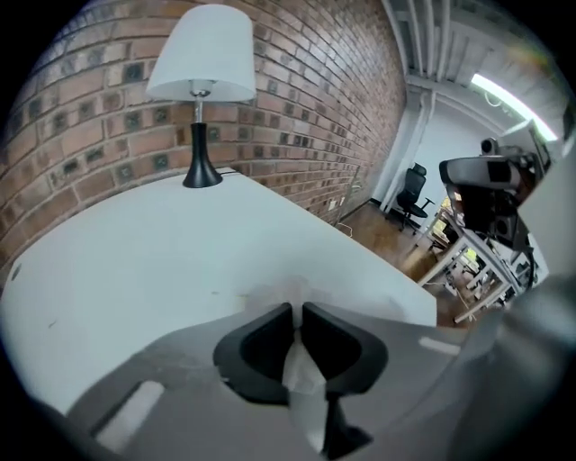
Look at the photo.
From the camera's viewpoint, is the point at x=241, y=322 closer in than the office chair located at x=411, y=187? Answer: Yes
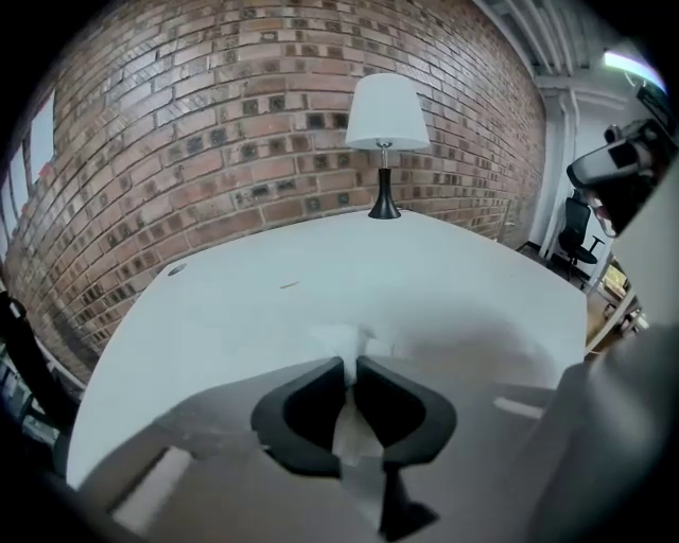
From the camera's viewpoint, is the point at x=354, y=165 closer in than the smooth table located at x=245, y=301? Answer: No
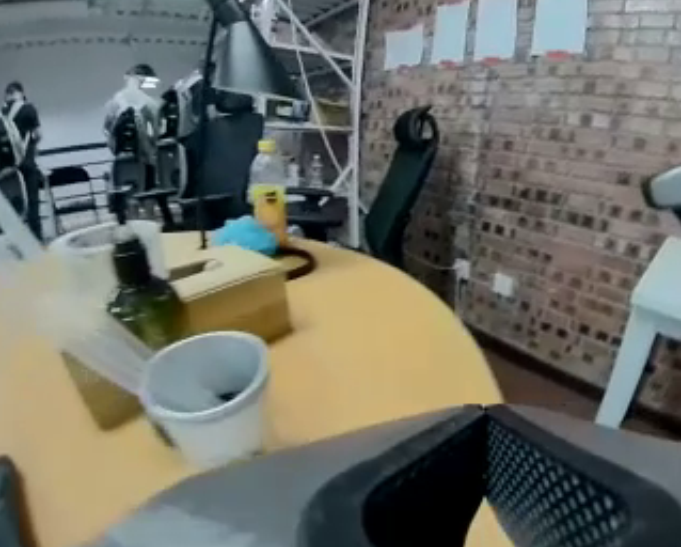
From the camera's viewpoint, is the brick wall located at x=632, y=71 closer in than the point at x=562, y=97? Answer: Yes
